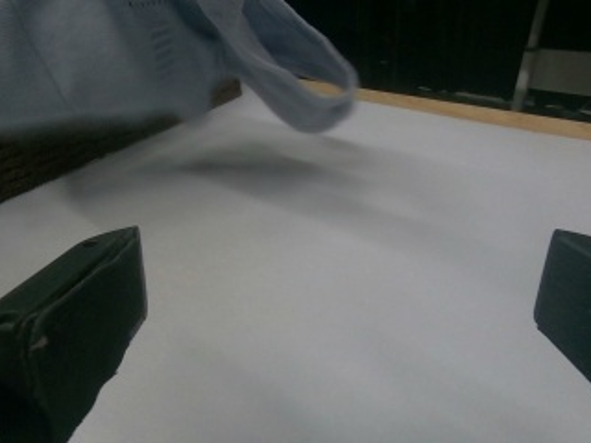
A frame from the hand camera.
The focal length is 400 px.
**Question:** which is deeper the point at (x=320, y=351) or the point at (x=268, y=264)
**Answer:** The point at (x=268, y=264).

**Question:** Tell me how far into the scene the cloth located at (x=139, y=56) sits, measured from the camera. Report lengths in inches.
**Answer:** 11.3 inches.

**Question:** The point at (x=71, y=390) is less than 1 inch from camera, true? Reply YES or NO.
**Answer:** NO.

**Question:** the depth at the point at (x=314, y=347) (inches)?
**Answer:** 8.4 inches.

